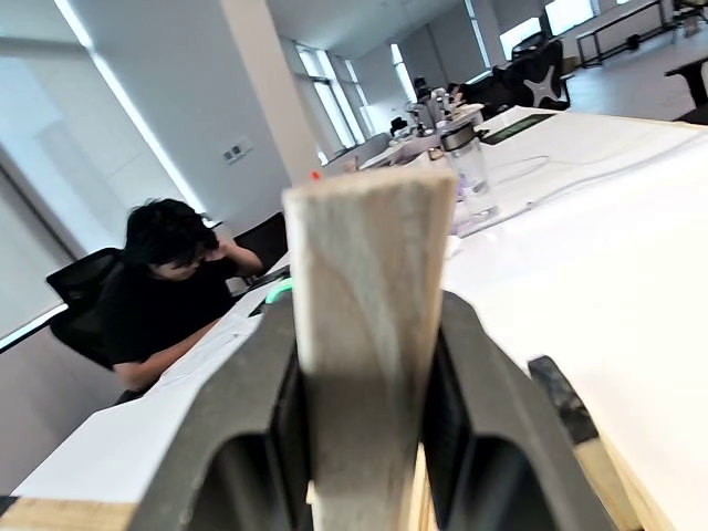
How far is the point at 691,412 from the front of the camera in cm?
20.6

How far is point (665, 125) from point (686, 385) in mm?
656

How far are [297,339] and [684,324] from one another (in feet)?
1.088

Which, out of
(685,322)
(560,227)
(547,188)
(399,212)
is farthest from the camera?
(547,188)

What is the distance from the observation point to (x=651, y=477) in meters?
0.188

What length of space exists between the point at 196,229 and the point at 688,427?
0.995 meters

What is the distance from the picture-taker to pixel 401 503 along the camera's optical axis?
76 millimetres

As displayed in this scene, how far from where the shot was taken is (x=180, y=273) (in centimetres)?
94.8

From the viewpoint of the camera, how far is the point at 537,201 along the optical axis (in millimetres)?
596

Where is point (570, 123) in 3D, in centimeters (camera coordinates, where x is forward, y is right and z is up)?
(97.7, 61.2, 46.0)

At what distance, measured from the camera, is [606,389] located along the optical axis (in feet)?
0.807

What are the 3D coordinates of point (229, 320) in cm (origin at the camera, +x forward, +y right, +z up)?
(91.1, -35.4, -10.6)

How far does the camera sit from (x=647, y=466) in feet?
0.633

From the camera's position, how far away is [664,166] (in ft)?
1.622

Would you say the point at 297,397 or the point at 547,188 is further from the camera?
the point at 547,188

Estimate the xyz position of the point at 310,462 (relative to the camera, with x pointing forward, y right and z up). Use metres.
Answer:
(0.070, -0.010, -0.038)

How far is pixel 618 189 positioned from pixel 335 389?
1.993ft

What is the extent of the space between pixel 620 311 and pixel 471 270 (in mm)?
213

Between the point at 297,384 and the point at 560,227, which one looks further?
the point at 560,227

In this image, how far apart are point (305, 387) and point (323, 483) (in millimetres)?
25

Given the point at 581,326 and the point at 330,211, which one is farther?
the point at 581,326

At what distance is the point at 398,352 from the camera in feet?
0.200

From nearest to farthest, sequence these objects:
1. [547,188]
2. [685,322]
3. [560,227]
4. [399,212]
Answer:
[399,212]
[685,322]
[560,227]
[547,188]
